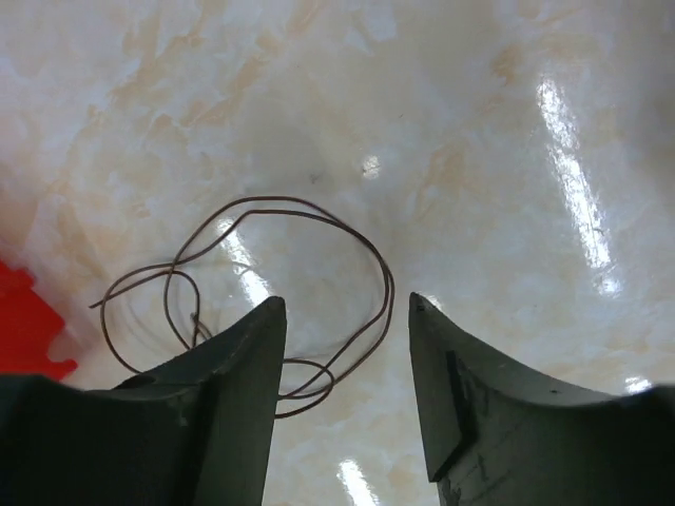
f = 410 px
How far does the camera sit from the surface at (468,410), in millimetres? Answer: 73 mm
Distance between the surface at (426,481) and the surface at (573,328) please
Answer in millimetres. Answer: 115 mm
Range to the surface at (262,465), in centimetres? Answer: 10.9 cm
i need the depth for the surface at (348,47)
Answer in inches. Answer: 7.0 in
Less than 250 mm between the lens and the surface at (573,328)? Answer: yes
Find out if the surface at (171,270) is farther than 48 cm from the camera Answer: no
